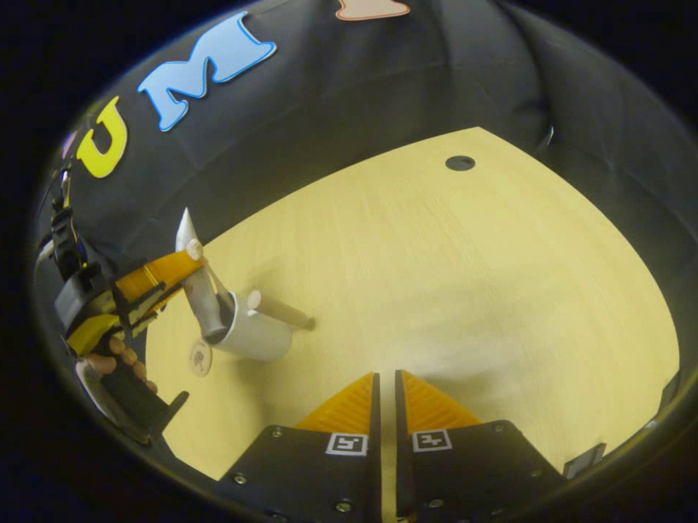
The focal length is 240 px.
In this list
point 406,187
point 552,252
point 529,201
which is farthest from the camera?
point 406,187

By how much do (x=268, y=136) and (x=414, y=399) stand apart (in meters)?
0.559

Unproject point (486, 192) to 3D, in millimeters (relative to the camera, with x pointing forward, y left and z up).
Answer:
(316, -208, 128)

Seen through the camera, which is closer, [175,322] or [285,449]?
[285,449]

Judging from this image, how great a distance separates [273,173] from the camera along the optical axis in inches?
20.10

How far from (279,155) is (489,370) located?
575 mm

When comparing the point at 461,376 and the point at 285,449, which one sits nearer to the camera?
the point at 285,449

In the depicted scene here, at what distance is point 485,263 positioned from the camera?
25.6 centimetres

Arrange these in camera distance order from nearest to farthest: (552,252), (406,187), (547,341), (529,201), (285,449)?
(285,449), (547,341), (552,252), (529,201), (406,187)

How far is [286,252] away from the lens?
42.0 centimetres

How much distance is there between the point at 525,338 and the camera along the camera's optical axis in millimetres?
186

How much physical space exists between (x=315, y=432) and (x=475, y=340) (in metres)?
0.203

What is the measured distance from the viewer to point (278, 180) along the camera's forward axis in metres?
0.527

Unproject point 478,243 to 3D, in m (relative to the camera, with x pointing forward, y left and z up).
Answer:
(0.274, -0.163, 0.030)

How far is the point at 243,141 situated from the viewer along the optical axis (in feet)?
1.425

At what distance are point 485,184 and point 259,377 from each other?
483 mm

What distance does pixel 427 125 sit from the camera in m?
0.454

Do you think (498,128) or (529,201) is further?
(498,128)

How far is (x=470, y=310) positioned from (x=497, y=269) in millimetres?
69

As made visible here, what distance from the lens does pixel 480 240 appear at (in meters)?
0.276

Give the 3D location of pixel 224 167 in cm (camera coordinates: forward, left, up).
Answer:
(47.7, 30.1, 26.0)

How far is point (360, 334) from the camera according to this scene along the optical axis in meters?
0.270

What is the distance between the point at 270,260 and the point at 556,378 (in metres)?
0.470
